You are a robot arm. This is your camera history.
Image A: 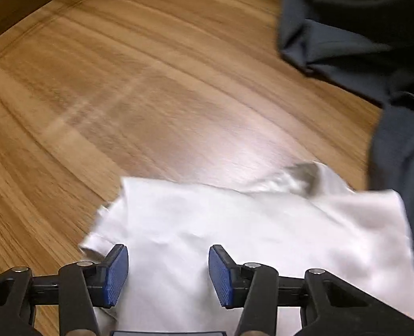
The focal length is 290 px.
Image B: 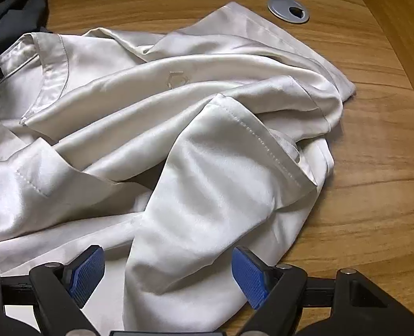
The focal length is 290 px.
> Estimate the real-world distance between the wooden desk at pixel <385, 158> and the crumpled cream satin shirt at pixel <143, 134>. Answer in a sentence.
My estimate is 0.241 m.
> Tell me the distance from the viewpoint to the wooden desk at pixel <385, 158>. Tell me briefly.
Looks like 0.274 m.
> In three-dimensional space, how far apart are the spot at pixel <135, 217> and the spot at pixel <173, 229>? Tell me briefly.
~0.041 m
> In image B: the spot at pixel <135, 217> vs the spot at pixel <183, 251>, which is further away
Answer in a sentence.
The spot at pixel <135, 217> is further.
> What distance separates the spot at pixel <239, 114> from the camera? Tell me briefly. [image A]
Close to 0.286 m.
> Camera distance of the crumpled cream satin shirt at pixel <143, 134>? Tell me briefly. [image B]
About 0.220 m.
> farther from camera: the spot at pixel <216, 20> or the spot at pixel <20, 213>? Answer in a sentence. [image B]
The spot at pixel <216, 20> is further away.
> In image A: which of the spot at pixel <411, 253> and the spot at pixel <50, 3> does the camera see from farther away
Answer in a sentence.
The spot at pixel <50, 3> lies farther out.
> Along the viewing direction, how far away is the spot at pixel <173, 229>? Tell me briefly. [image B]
Somewhere near 0.187 m.
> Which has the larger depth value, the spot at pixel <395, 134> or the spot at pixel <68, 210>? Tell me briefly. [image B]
the spot at pixel <395, 134>
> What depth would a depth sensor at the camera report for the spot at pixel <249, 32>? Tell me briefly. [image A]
0.354 m, roughly.
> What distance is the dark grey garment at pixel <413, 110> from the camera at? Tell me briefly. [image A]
About 0.279 m.
